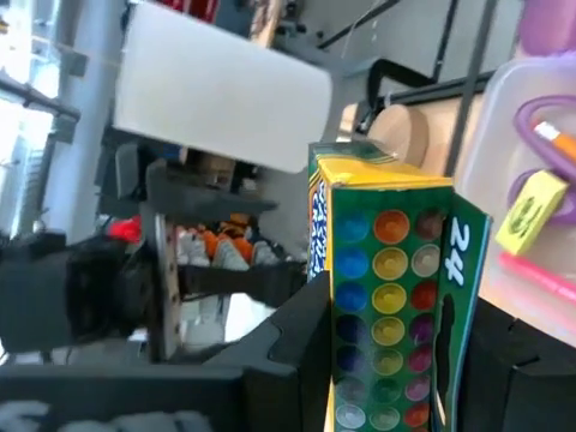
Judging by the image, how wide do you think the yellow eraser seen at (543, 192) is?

2 cm

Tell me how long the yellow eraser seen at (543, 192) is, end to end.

5 cm

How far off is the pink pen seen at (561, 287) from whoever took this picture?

21 cm

